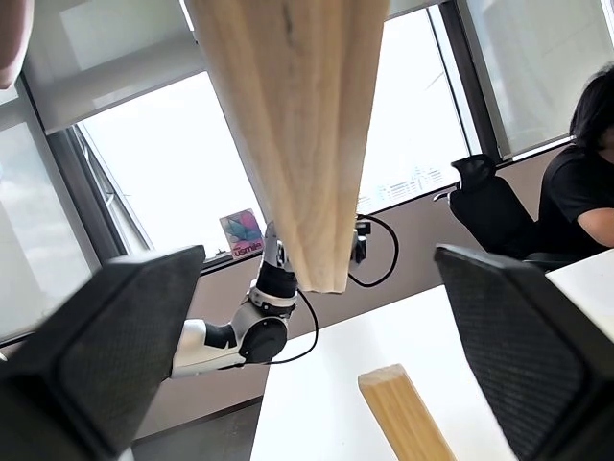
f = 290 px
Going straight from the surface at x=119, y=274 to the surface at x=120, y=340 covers 1.4 centimeters.
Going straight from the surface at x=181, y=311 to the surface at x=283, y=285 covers 31.9 centimeters.
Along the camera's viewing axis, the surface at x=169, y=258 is 7.3 centimeters out.
